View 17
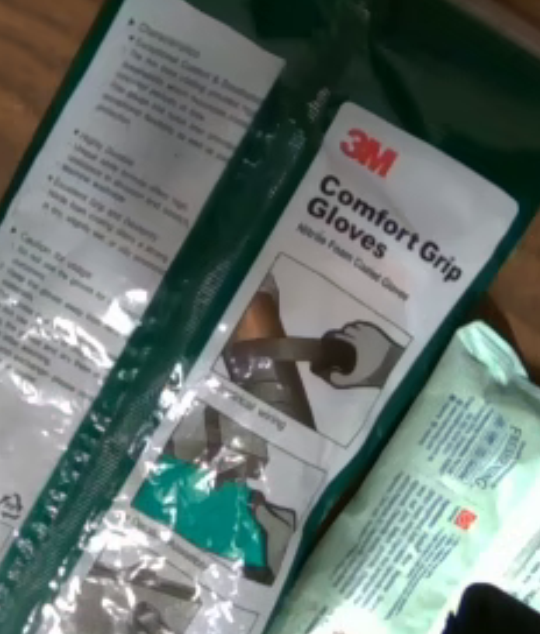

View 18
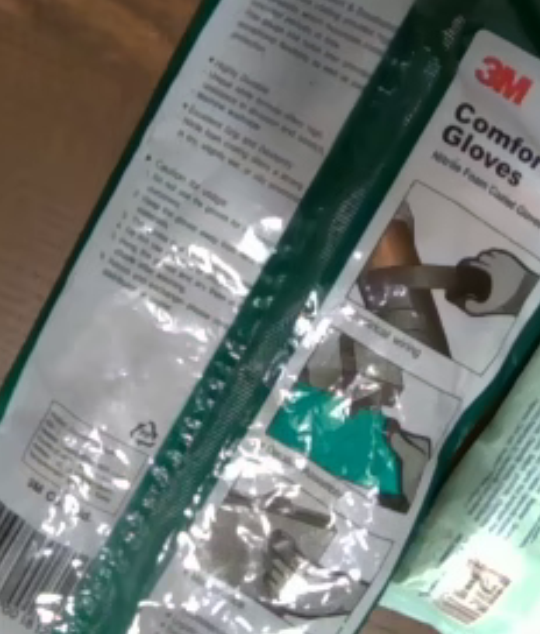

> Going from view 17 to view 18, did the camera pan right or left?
Left.
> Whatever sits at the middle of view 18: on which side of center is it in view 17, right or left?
Left.
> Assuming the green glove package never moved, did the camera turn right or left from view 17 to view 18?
Left.
